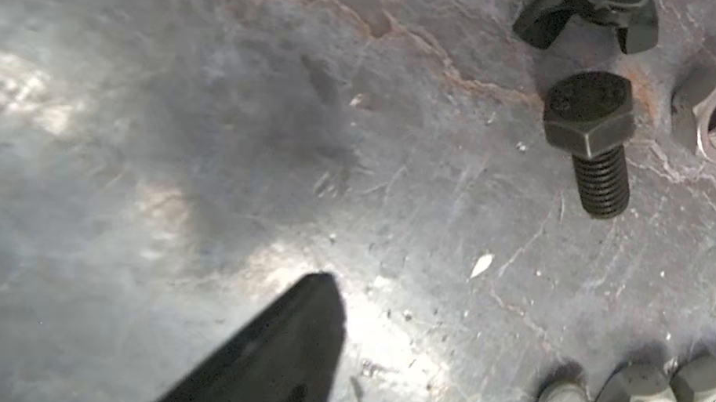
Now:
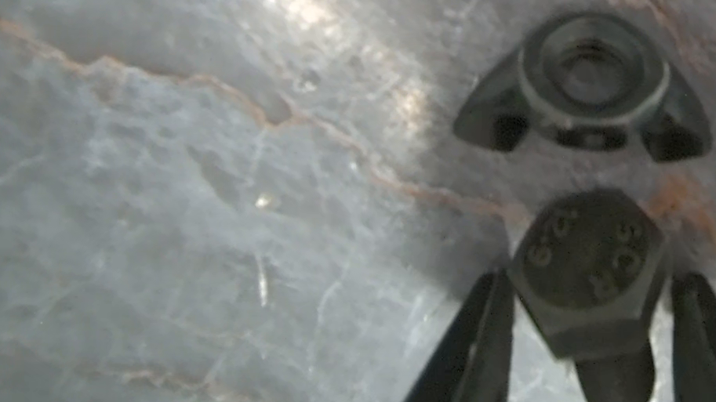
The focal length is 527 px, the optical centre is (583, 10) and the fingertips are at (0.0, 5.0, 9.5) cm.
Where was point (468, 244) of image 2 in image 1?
[503, 125]
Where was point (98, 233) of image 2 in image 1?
[202, 139]
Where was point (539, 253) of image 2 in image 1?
[561, 105]
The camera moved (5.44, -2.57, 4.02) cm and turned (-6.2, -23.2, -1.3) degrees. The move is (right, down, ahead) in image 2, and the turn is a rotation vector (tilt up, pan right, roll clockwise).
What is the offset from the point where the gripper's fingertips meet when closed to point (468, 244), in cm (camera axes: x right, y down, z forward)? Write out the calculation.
In image 1: (503, 125)
Lens distortion: small
With the camera's turn undone = (503, 125) rotated by (6.2, 23.2, 1.3) degrees = (718, 68)
Parallax in x = 718 − 468 = 250 px
Pixels from centre = 718 − 583 = 135 px
Depth = (focal length × move right − pixels from centre × move ahead) ÷ parallax = (527 × 5.44 − 135 × 4.02) ÷ 250 = (2866.88 − 542.7) ÷ 250 = 2324.18 ÷ 250 = 9.3 cm
Right of the camera ≈ -2.0 cm
Down from the camera ≈ 3.9 cm
From the fingertips = (right, down, depth) − fingertips = (-2.0, 3.9, 9.3) − (0.0, 5.0, 9.5) = (-2.0, -1.1, -0.2) cm
Would closing now pinch that exact spot? maybe
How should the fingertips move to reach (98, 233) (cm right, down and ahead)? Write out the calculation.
In image 1: (202, 139)
Lens distortion: small
With the camera's turn undone = (202, 139) rotated by (6.2, 23.2, 1.3) degrees = (467, 58)
Parallax in x = 467 − 98 = 369 px
Pixels from centre = 467 − 583 = -116 px
Depth = (focal length × move right − pixels from centre × move ahead) ÷ parallax = (527 × 5.44 − (-116) × 4.02) ÷ 369 = (2866.88 − (-466.32)) ÷ 369 = 3333.2 ÷ 369 = 9.0 cm
Right of the camera ≈ -8.4 cm
Down from the camera ≈ 3.6 cm
From the fingertips = (right, down, depth) − fingertips = (-8.4, 3.6, 9.0) − (0.0, 5.0, 9.5) = (-8.4, -1.4, -0.5) cm
Would closing now pinch that exact spot? no
